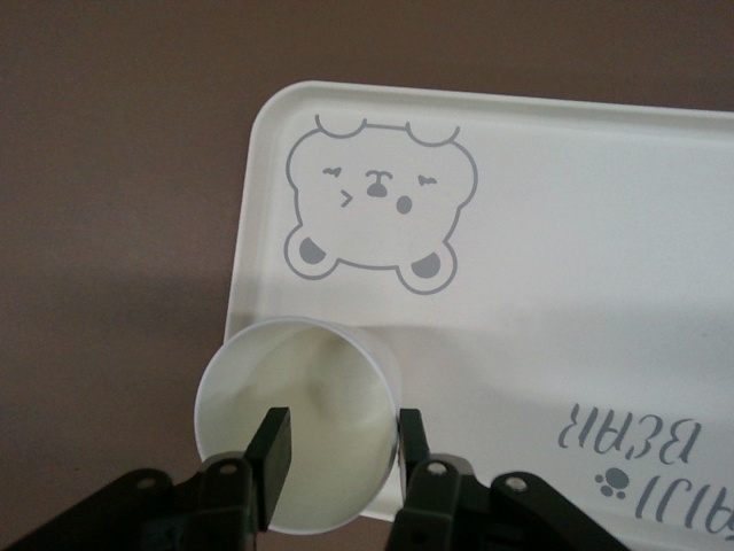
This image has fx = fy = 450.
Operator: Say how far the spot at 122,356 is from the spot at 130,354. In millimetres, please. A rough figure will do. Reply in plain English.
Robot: The spot at 122,356 and the spot at 130,354 are 5 mm apart.
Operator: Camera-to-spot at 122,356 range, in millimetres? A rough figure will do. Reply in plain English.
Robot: The depth of the spot at 122,356 is 261 mm.
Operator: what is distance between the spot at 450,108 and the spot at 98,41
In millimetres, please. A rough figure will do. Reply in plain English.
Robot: The straight-line distance between the spot at 450,108 and the spot at 98,41 is 217 mm.
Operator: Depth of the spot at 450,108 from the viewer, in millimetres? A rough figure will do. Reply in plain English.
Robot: The camera is separated from the spot at 450,108 by 233 mm.
